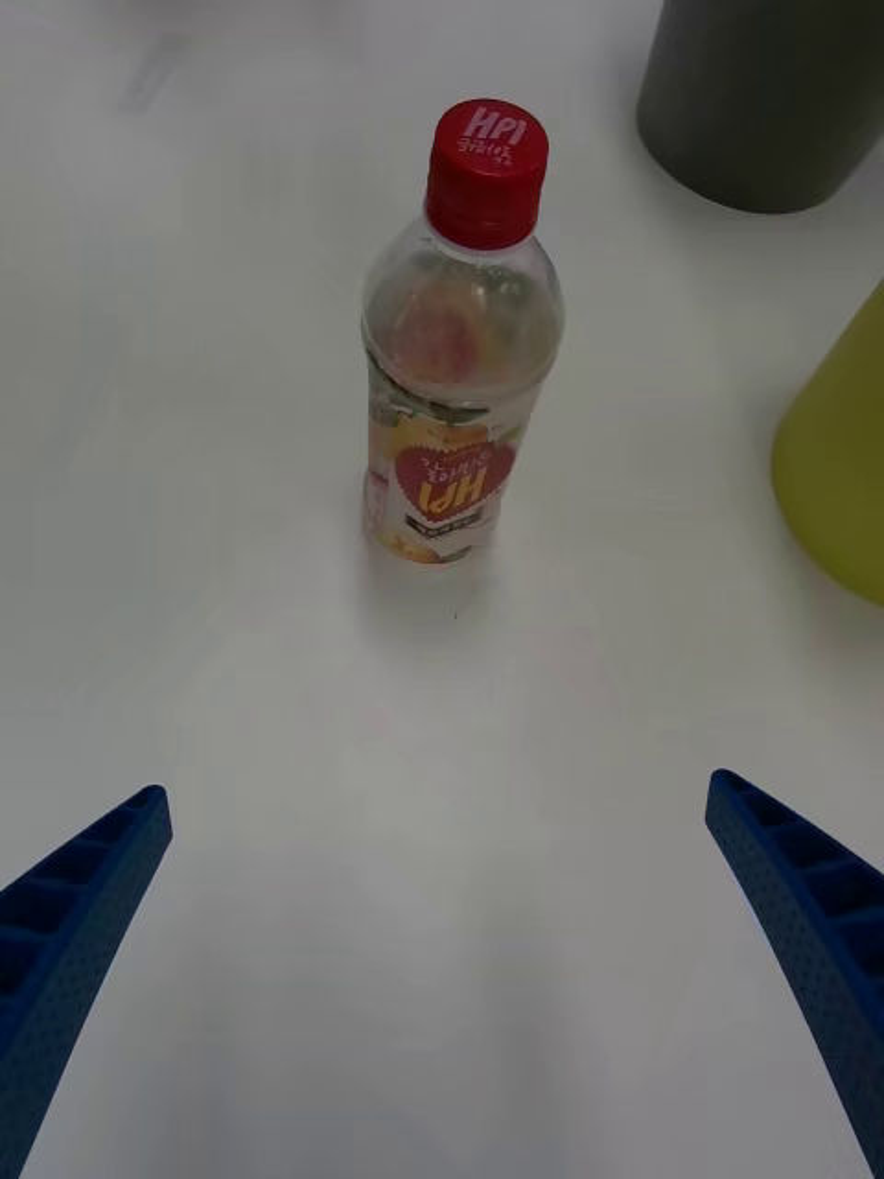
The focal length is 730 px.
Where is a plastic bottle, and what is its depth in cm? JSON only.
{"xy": [459, 352], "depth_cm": 22.0}
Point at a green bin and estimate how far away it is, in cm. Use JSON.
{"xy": [838, 463], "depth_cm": 34.6}
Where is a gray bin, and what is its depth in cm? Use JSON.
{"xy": [776, 93], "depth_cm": 40.3}
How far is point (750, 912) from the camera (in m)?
0.315
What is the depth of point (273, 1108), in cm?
27.3
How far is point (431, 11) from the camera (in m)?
0.518
